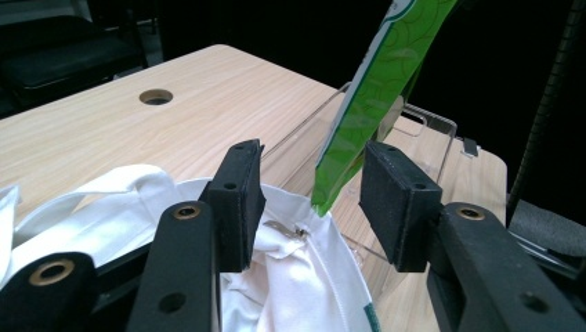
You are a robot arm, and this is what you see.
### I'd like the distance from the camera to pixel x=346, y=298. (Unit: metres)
Its depth is about 0.195 m.

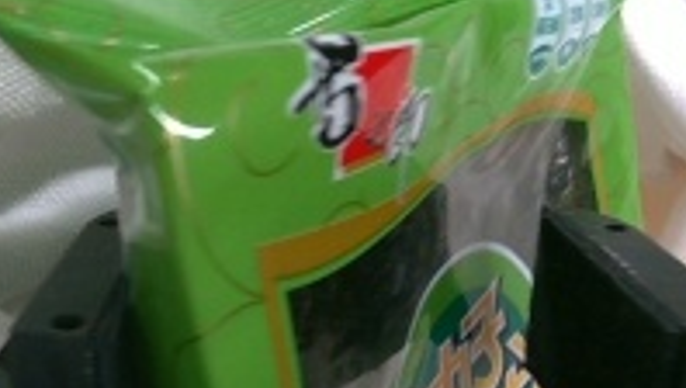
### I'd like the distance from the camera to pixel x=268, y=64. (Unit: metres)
Its depth is about 0.071 m.

